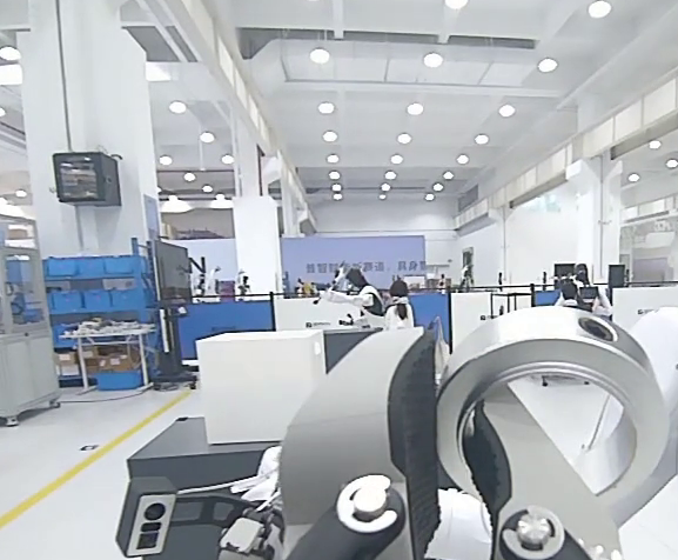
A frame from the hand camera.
Question: Now find how far the surface at (13,442) is from the surface at (2,110). Report lengths in cm. No need to be exact.
Answer: Approx. 430cm

Question: What's the distance to the surface at (246,471) from the camera position (cm)? No need to be exact.
Answer: Approx. 123cm

Question: please estimate depth for the surface at (651,528)
Report lengths in cm. No need to be exact.
Answer: Approx. 239cm

Question: If you stretched a string from the surface at (651,528) straight to the surface at (246,471), how long would it be (cm)? No need to be exact.
Answer: Approx. 223cm

